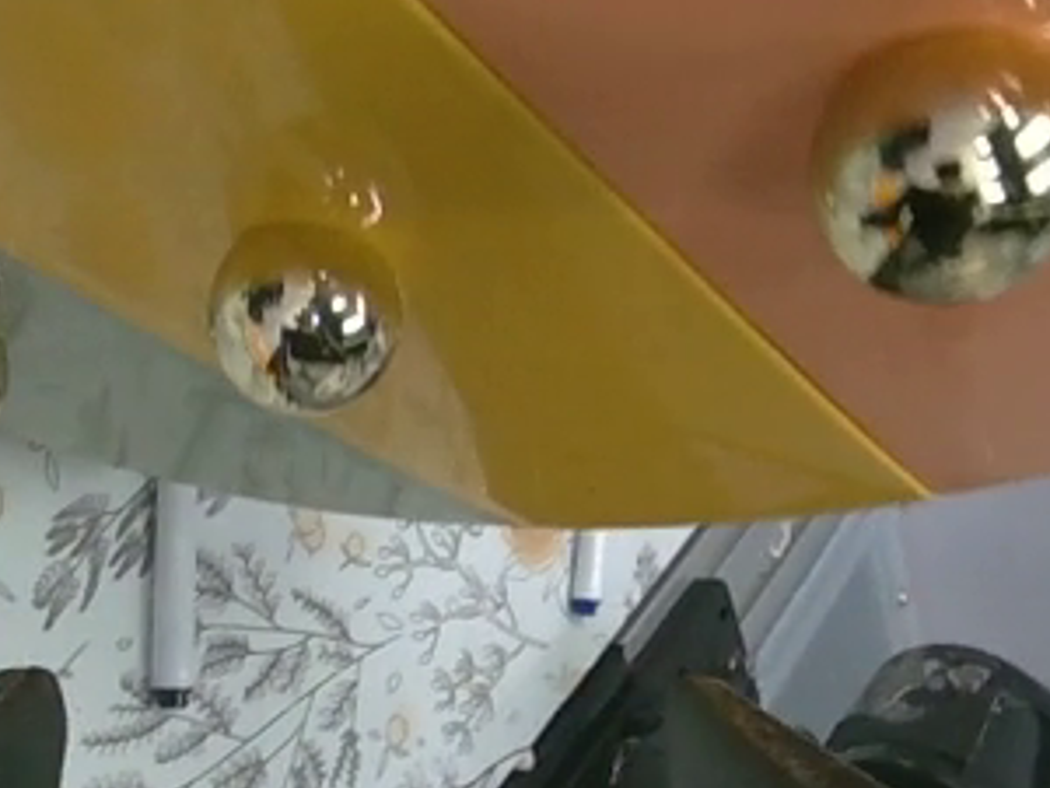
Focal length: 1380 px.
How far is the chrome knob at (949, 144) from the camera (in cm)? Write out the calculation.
Actual span ≈ 2.2 cm
Opposite edges: (936, 38), (969, 298)
Span in pixels = √((969 - 936)² + (298 - 38)²) = 262 px
Distance from the camera = focal length × actual span / span in pixels = 1380 × 2.2 / 262 = 11.6 cm
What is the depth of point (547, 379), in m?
0.19
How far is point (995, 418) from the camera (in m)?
0.18
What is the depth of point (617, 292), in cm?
16.0
